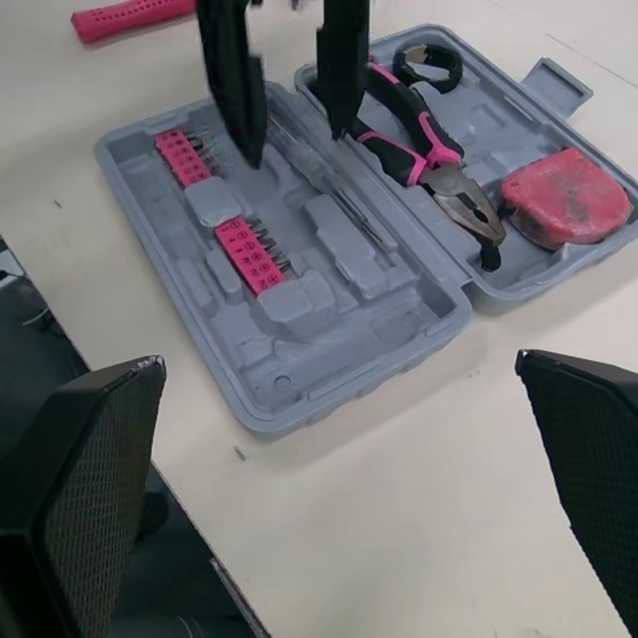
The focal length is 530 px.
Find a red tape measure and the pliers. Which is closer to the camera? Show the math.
Red tape measure: at (561, 196), depth ~ 27.6 cm
Pliers: at (422, 140), depth ~ 30.4 cm
Compare the depths: 27.6 < 30.4
Closer: red tape measure
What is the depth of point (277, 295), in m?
0.248
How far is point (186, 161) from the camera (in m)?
0.293
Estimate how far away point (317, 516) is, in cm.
21.7
